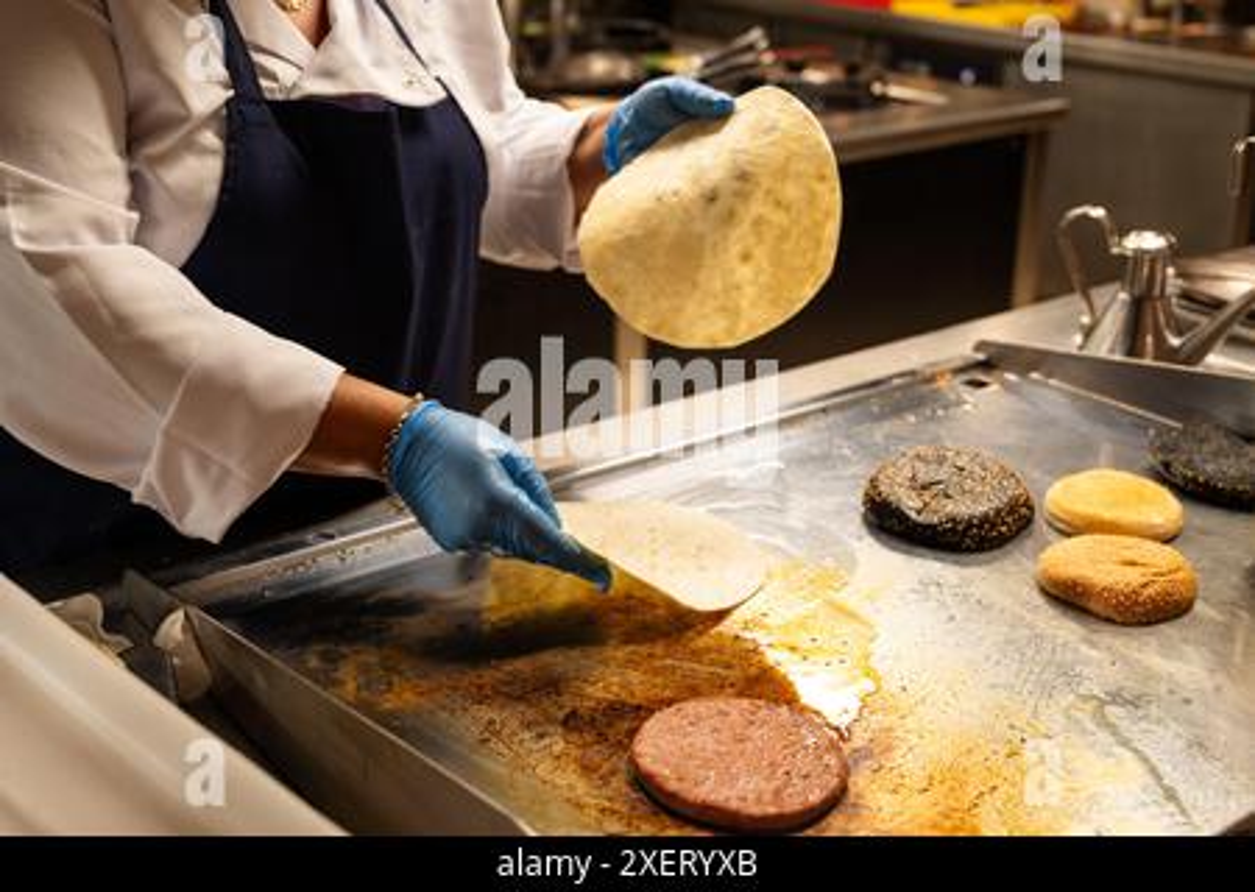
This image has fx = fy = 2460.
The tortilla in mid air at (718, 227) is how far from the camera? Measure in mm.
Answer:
Approximately 1634 millimetres.
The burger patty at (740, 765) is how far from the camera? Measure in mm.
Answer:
Approximately 1415 millimetres.
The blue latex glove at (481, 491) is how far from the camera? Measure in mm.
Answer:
Approximately 1514 millimetres.
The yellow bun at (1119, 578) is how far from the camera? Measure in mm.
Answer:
Approximately 1602 millimetres.
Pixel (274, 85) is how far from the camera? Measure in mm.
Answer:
Approximately 1641 millimetres.
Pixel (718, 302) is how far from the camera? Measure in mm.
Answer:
Approximately 1653 millimetres.
